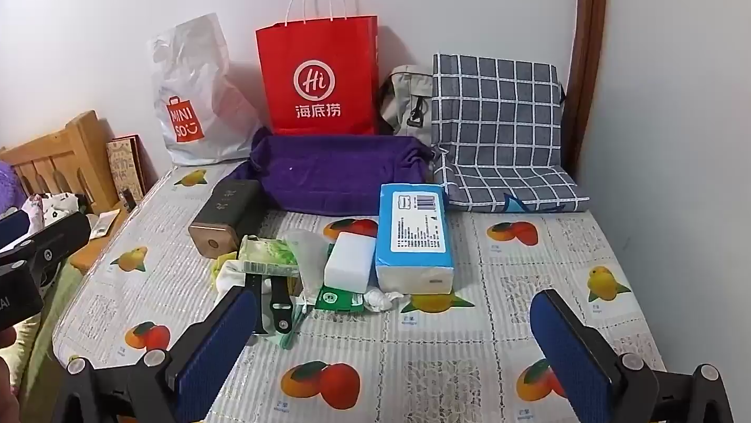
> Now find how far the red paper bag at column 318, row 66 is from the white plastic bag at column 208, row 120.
Close to 249 mm.
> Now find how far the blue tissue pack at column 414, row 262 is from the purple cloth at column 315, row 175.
Close to 320 mm.
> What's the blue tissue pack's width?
roughly 86 mm
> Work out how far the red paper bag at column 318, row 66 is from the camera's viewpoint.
That's 582 mm.
